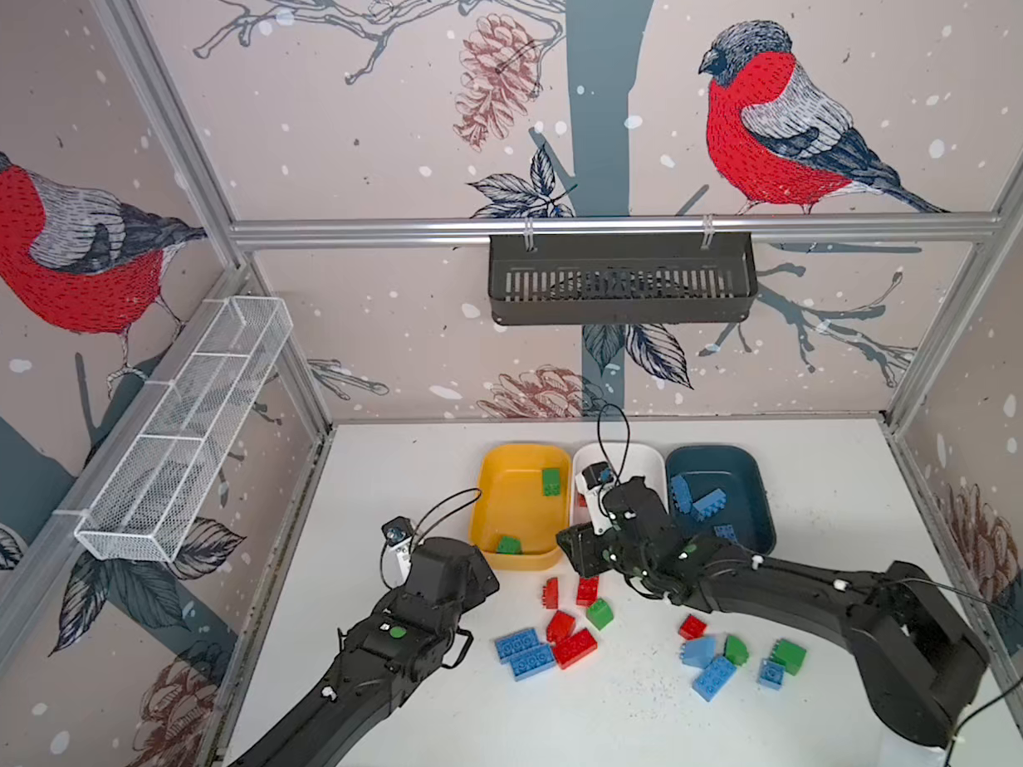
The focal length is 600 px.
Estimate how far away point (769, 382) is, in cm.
121.9
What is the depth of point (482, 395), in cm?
123.4
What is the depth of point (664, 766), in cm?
83.6
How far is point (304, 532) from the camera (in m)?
1.066
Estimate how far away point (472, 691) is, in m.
0.884
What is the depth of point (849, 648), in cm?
51.9
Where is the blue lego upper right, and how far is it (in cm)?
(682, 494), 107.2 cm
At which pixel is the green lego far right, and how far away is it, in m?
(782, 650), 0.895 m
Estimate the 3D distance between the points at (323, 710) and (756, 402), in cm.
101.0
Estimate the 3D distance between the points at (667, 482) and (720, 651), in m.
0.294
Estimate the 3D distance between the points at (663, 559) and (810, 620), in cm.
19.4
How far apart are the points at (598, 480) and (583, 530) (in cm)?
6.9
